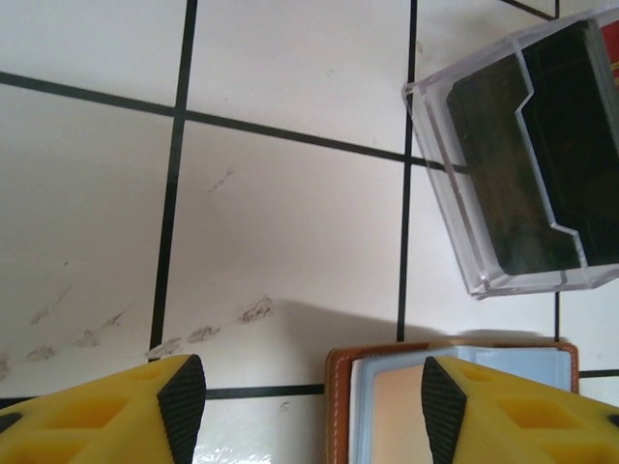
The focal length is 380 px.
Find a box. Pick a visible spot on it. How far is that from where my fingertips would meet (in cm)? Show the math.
Where the fingertips would meet: at (313, 373), depth ~ 9.4 cm
Box: at (463, 242), depth ~ 18.3 cm
Forward = object depth - fingertip depth = 18.3 - 9.4 = 8.9 cm
Right of the fingertips ~ 7.4 cm
Down from the fingertips ~ -3.0 cm
Total distance = sqrt(forward**2 + right**2 + down**2) = sqrt(8.9**2 + 7.4**2 + (-3.0)**2) = 12.0 cm
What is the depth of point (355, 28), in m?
0.169
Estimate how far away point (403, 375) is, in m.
0.148
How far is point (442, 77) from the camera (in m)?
0.180
